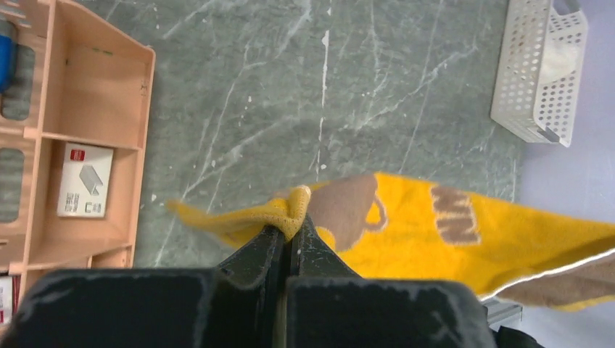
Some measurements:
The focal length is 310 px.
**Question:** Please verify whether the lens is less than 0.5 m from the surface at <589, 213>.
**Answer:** No.

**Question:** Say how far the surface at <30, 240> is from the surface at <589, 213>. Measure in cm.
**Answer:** 92.5 cm.

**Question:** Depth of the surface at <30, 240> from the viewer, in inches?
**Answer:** 7.5 in.

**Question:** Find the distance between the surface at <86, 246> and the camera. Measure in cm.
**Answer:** 23.2 cm.

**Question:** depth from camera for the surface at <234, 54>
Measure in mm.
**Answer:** 337 mm.

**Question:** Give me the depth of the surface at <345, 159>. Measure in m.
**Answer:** 0.433 m.

